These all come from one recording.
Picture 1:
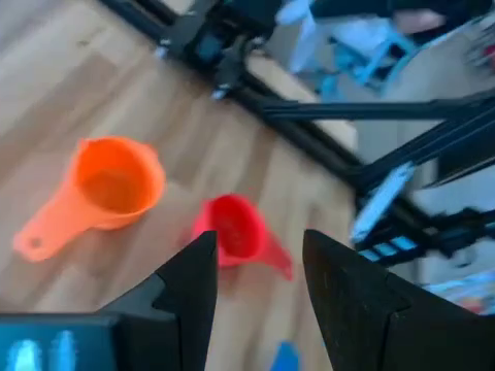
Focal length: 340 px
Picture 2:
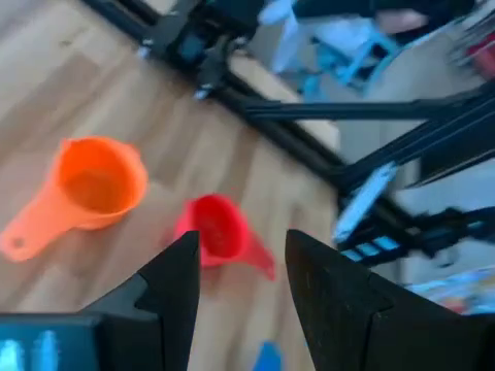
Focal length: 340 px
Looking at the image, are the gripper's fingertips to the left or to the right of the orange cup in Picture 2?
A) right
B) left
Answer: A
